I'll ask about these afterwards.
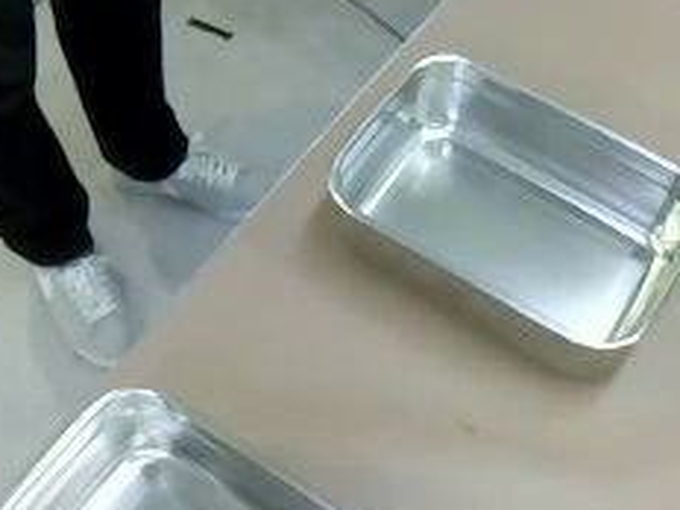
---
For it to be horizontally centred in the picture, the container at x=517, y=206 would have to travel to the left.
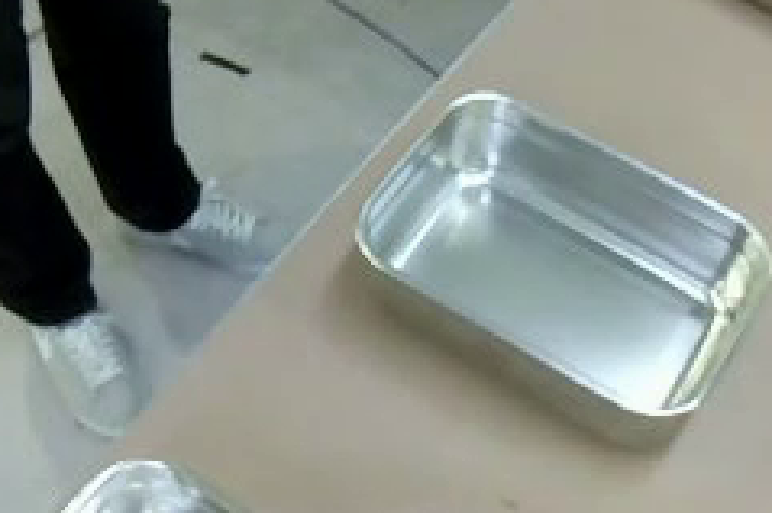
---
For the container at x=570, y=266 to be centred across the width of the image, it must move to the left.
